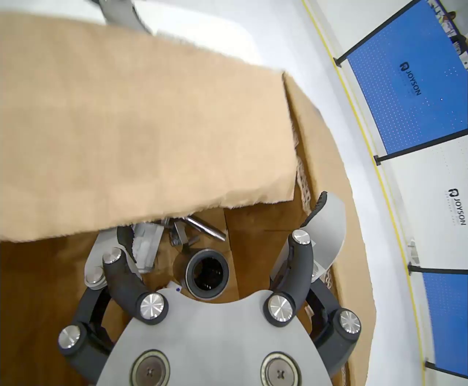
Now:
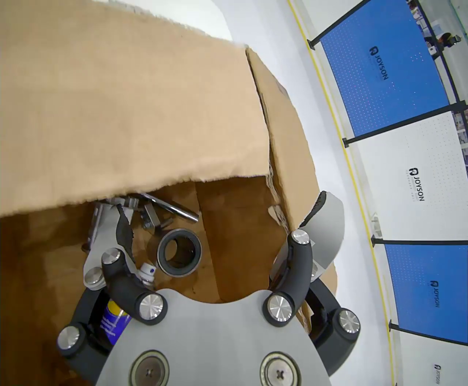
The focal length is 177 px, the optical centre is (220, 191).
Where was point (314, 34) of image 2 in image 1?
[341, 52]
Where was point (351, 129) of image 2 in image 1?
[383, 146]
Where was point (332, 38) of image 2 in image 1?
[360, 55]
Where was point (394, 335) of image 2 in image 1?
[430, 375]
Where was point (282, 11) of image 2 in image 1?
[307, 32]
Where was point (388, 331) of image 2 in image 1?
[423, 370]
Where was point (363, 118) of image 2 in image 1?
[396, 135]
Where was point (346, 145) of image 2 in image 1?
[377, 163]
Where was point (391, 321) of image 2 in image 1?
[427, 359]
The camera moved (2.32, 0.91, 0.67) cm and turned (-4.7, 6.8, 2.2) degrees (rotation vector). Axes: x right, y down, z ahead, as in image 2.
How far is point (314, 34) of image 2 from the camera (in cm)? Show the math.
In image 1: (341, 52)
Lens distortion: too large to triangulate
Depth ≈ 214.5 cm
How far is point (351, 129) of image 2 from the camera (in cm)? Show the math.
In image 1: (383, 146)
Lens distortion: too large to triangulate
Depth ≈ 216.8 cm
